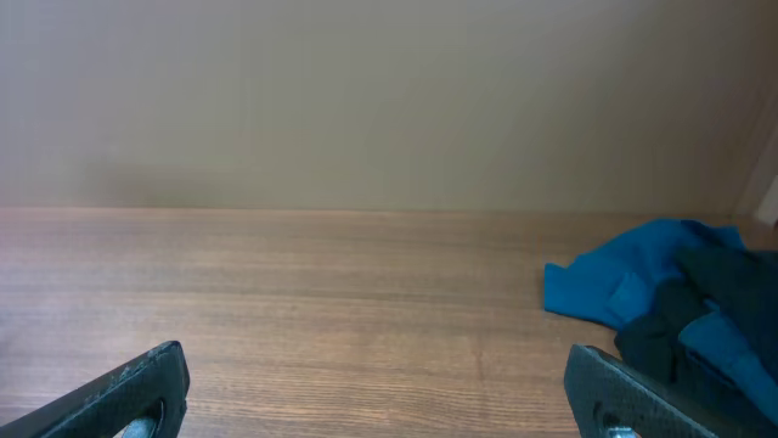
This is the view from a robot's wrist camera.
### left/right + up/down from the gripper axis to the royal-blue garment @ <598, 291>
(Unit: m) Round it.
Right by 0.23 metres / down by 0.17 metres

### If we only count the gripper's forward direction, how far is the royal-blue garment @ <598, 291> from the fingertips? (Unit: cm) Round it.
28 centimetres

